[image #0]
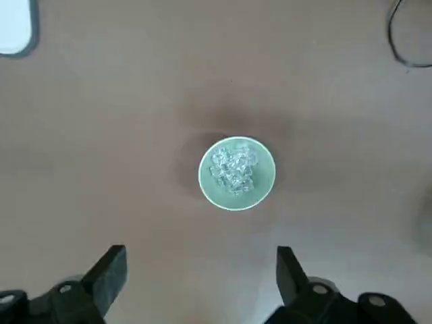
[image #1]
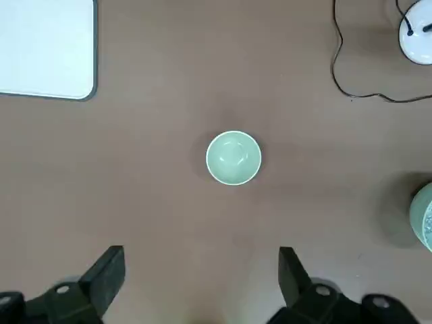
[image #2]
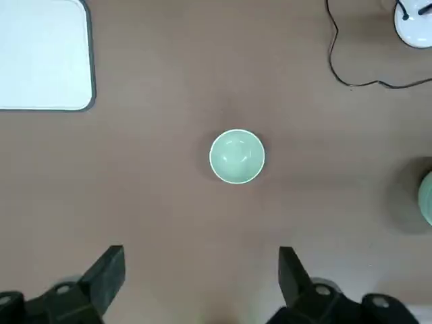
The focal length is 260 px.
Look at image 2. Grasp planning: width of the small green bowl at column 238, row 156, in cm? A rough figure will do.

12

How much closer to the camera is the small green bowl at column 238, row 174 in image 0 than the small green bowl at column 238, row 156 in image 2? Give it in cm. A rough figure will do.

18

